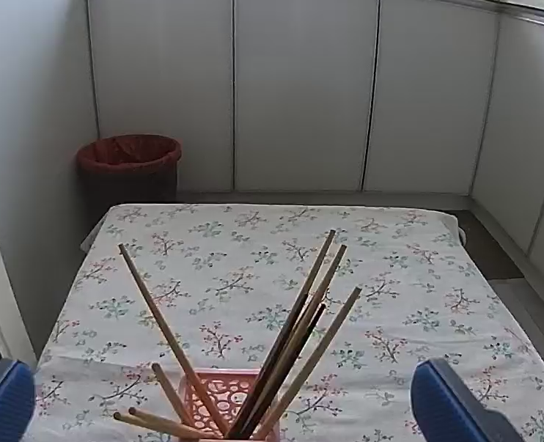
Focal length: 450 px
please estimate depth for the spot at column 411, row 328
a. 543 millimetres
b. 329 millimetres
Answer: a.
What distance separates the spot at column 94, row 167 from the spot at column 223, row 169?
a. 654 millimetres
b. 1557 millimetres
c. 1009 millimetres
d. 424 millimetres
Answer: d.
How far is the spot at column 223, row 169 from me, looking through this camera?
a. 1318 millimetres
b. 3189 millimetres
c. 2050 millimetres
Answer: a.
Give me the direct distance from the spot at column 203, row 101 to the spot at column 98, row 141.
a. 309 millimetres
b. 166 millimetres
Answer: a.
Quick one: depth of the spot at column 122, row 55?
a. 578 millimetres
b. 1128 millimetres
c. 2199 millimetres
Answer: b.
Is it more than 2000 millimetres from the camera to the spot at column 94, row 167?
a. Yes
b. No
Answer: b.
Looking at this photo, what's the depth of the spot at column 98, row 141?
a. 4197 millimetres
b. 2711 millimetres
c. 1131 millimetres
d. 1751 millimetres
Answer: c.
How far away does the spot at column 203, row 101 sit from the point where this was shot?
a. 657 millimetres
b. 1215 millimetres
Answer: b.
